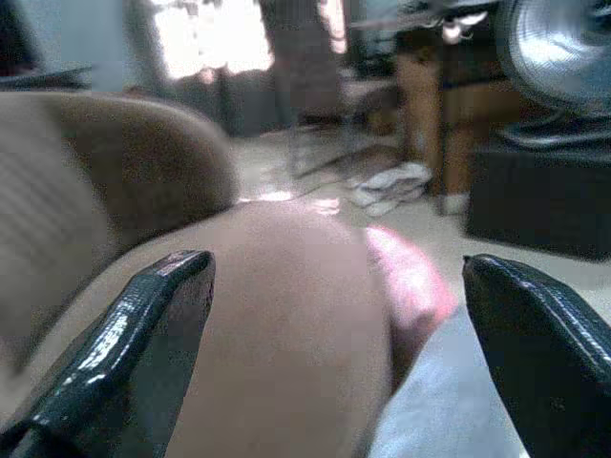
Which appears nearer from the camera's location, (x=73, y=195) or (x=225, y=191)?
(x=73, y=195)

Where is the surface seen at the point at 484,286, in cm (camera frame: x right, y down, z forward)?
(4.2, 1.4, 9.4)

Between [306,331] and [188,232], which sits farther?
[188,232]

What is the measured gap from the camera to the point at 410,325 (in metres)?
0.548

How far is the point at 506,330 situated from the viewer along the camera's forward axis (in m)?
0.084

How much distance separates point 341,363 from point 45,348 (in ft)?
1.352

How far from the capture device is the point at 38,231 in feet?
1.947

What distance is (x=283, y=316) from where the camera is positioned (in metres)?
0.490

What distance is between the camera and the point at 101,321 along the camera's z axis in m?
0.067

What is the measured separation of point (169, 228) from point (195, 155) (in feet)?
0.534

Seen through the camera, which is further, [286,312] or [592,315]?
[286,312]

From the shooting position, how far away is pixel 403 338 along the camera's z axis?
1.861 feet

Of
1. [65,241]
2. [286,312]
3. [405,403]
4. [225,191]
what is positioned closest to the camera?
[405,403]

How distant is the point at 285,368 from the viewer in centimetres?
42.9

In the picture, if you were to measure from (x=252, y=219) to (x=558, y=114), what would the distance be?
3.112 ft

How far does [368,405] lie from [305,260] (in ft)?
0.777

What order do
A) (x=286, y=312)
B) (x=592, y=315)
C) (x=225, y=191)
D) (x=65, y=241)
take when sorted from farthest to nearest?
(x=225, y=191)
(x=65, y=241)
(x=286, y=312)
(x=592, y=315)

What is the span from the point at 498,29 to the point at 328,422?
1.193m

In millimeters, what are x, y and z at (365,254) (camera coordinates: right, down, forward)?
(94, 41, 654)

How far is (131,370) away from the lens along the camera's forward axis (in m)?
0.061

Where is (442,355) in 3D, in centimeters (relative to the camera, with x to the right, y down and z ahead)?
(15.0, 14.1, 43.9)

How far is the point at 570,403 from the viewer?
0.212ft
